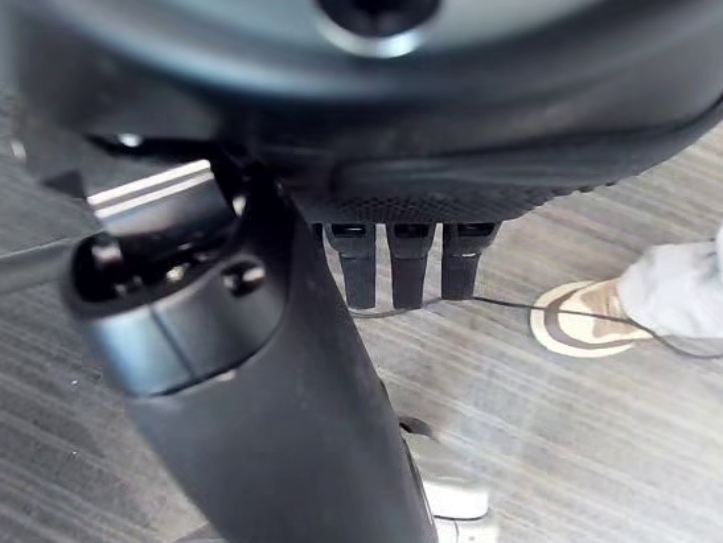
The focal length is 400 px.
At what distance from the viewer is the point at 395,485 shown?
3.39 inches

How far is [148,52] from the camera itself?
0.145 feet

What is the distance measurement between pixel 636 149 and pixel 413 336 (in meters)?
0.53

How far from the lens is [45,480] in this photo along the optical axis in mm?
575

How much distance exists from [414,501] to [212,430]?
6.2cm

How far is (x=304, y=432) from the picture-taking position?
0.06 meters

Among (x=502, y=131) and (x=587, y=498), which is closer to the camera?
(x=502, y=131)

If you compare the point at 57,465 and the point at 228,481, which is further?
the point at 57,465

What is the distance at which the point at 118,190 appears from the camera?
0.174ft

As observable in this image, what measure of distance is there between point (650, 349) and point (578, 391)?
0.398 feet

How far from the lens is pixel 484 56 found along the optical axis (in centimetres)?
4.6

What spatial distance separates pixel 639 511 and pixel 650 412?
0.436ft

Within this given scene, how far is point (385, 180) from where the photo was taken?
0.220ft

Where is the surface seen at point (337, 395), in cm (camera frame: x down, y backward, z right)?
(2.1, -6.8, -0.4)

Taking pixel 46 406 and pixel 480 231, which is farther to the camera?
pixel 46 406

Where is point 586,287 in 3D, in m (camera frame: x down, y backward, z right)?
(0.023, -0.571, 0.329)

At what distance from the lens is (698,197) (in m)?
0.58

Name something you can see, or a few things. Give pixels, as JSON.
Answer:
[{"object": "shoe", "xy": [588, 323]}]
